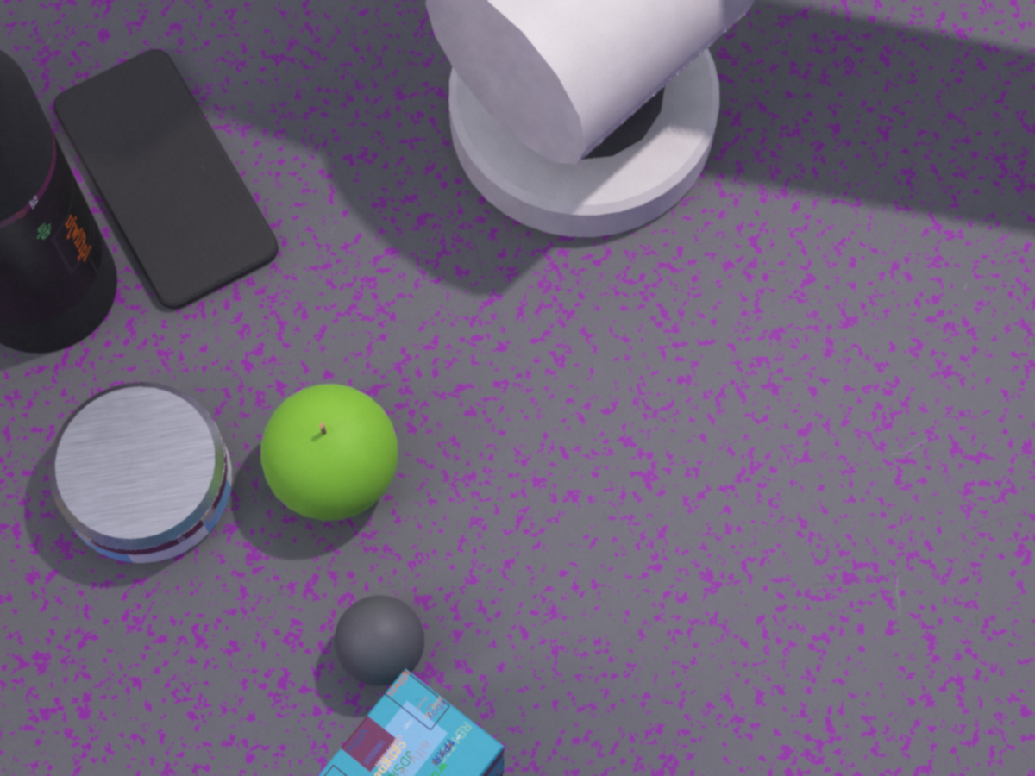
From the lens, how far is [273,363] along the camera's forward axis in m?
0.971

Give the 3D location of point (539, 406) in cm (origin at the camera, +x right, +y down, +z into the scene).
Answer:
(1.1, 0.9, 96.4)

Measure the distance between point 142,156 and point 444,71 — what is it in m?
0.168

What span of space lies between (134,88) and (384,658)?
1.138 feet

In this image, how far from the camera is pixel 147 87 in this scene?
101.5 cm

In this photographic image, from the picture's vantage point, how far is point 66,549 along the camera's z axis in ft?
3.072

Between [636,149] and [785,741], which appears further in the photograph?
[636,149]

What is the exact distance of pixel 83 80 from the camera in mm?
1025

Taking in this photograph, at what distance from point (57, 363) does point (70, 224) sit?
10.9cm

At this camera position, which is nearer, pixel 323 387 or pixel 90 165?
pixel 323 387

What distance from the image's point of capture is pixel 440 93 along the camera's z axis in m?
1.024

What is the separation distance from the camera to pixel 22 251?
864 millimetres

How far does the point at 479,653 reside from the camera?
3.020 feet

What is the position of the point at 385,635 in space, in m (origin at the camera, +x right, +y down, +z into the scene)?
(-0.061, 0.115, 0.880)

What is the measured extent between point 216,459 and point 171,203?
0.155 metres

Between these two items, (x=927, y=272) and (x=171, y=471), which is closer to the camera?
(x=171, y=471)

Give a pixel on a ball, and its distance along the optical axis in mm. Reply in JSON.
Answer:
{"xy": [379, 640], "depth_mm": 879}

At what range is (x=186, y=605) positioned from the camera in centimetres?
92.7
